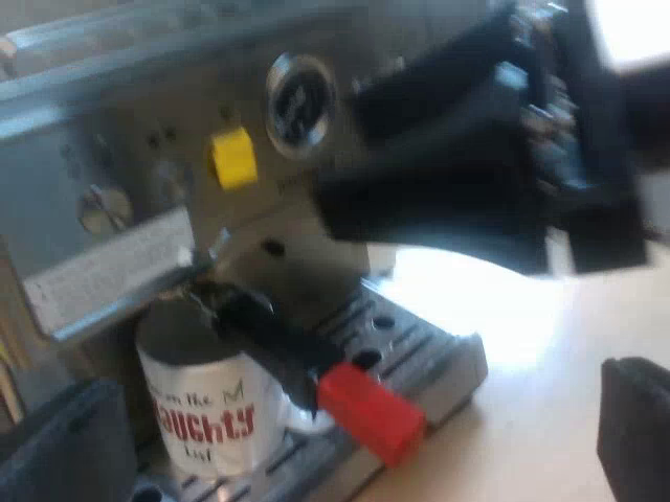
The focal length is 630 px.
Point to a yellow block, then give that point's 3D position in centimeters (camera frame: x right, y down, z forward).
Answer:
(232, 157), at (-4.7, -4.7, 27.1)

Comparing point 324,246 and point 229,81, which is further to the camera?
point 324,246

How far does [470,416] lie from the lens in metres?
0.506

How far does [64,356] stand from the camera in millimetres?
375

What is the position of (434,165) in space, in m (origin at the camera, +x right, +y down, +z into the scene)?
(0.027, -0.030, 0.185)

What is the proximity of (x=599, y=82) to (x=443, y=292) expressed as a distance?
1.594 feet

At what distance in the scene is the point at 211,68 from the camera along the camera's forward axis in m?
0.253

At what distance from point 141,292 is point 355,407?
0.101 meters

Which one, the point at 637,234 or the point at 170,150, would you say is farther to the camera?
the point at 170,150

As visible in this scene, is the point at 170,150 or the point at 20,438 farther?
the point at 170,150

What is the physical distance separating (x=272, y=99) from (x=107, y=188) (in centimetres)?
8.4

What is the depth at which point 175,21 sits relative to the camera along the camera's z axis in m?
0.254

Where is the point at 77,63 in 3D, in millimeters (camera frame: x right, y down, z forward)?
(-91, -70, 221)

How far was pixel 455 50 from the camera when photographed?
0.230 m

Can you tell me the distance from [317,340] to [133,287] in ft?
0.274

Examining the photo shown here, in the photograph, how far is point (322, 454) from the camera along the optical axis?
41.1 cm

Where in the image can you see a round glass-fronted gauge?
(298, 99)

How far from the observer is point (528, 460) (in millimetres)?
471

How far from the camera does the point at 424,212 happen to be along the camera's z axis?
19.5cm
